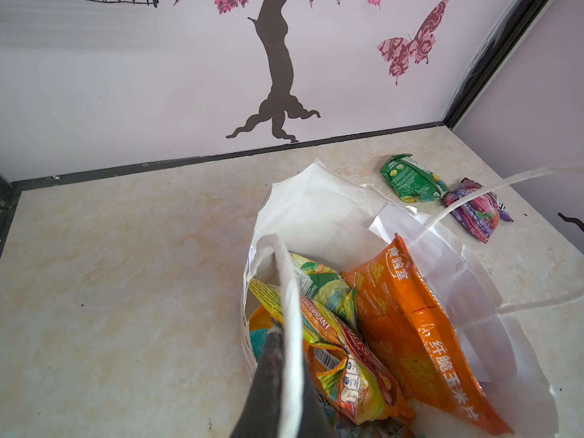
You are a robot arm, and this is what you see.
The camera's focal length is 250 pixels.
Assuming identical actual sizes, which would cover fewer pixels: the green pouch at x=416, y=184 or the tall orange pouch at x=404, y=322? Answer: the green pouch
If the green pouch at x=416, y=184 were knocked straight sideways toward the closer of the photo's left and right edges, which edge would it head for, right or left? Answer: right
If a radar at the camera scanned the scene, which of the tall orange pouch at x=404, y=322 or the green pouch at x=416, y=184 would give the shorter echo delay? Answer: the tall orange pouch
